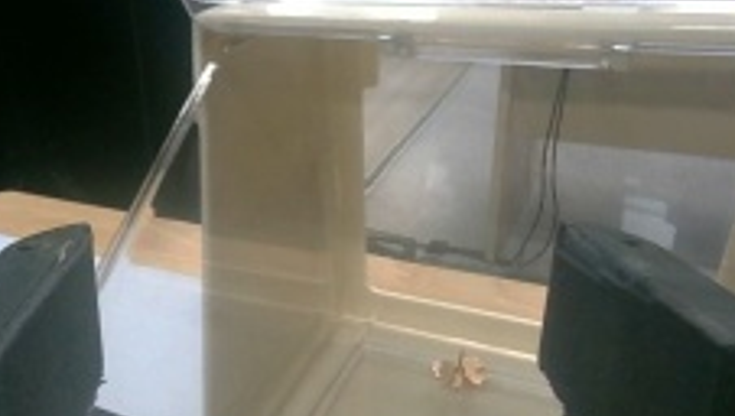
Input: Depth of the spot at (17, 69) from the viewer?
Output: 1.299 m
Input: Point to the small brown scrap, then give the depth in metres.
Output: (463, 368), 0.242 m
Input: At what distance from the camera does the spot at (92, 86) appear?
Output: 1.309 m
